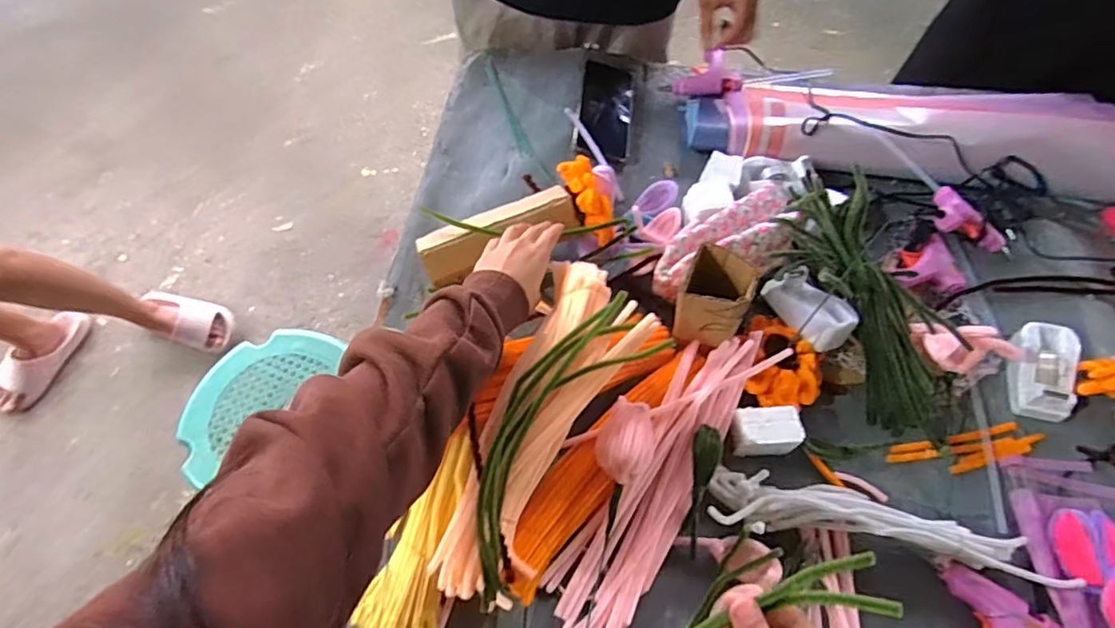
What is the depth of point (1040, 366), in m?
0.61
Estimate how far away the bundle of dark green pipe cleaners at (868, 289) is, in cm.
61.3
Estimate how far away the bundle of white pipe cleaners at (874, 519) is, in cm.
55.4
